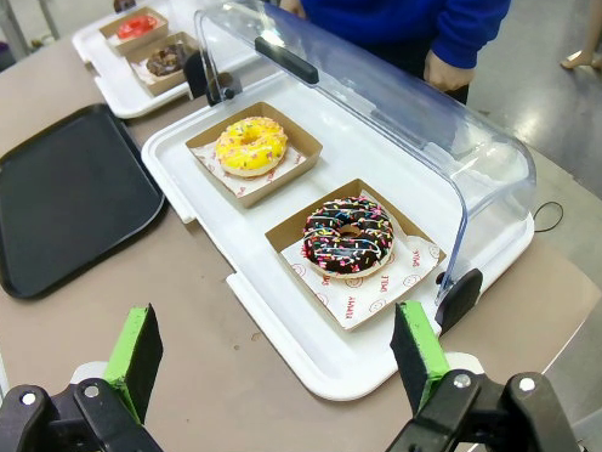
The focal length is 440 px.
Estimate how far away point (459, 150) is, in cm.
31.6
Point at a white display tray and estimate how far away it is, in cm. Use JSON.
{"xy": [340, 363], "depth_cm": 38.4}
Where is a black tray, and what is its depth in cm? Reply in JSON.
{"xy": [73, 193], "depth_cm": 58.2}
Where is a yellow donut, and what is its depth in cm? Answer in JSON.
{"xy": [253, 145], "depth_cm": 55.5}
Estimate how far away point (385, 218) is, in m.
0.449
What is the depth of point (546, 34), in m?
2.274
